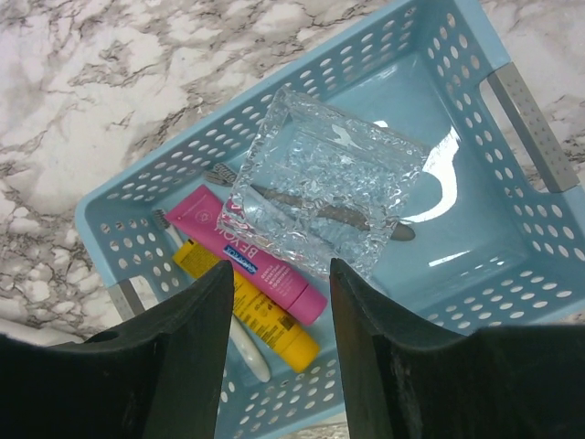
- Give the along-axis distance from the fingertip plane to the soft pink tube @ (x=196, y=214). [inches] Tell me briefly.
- Around 4.7 inches forward.
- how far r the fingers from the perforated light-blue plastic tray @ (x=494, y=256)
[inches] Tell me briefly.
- roughly 8.4 inches
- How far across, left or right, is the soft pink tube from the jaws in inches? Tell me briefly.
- Roughly 3.1 inches left.
